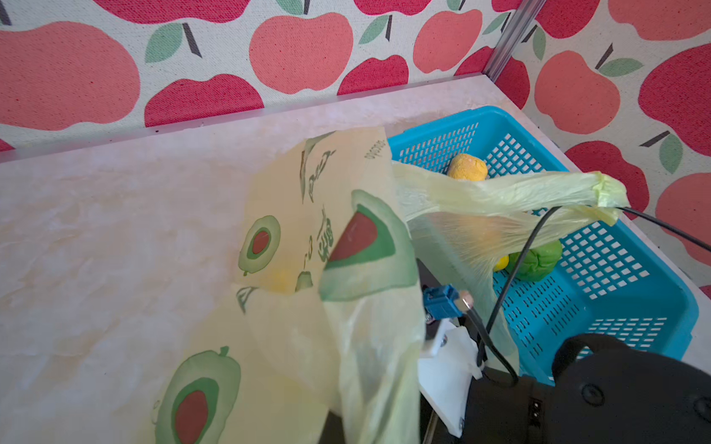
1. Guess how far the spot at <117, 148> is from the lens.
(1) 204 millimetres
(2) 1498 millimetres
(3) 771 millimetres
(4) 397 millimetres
4
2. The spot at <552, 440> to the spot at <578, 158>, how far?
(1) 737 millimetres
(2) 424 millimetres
1
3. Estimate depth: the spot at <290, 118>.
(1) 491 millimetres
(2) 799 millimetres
1
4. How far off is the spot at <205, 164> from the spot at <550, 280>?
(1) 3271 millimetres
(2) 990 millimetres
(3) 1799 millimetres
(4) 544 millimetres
4
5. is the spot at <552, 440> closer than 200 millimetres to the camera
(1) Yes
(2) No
1
